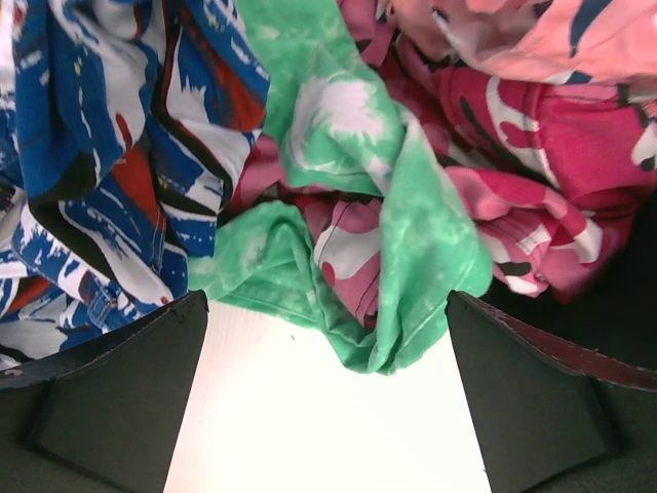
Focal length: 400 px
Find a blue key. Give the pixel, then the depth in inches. not visible
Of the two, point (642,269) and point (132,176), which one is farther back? point (642,269)
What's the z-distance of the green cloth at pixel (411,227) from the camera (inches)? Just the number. 7.8
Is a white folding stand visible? no
